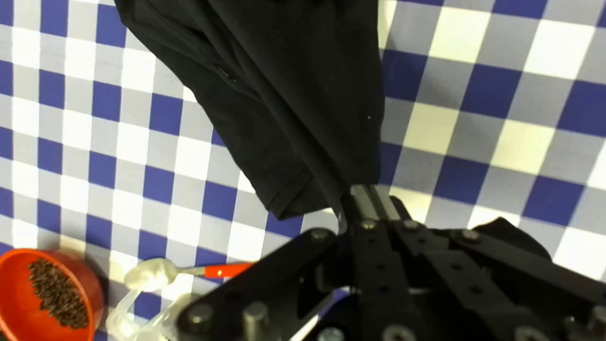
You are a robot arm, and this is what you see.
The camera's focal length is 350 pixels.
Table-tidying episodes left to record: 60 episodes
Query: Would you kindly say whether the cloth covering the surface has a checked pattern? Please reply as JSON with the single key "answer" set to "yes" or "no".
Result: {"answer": "yes"}
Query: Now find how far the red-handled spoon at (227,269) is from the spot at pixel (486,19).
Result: about 37.1 centimetres
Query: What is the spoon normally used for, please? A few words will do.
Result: Scooping or stirring food
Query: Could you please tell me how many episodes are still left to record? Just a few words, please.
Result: 60 episodes
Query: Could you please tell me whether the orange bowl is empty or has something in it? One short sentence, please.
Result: The orange bowl has small brown pieces in it.
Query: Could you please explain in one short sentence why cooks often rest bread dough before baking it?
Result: Resting lets the yeast make gas so the dough rises.
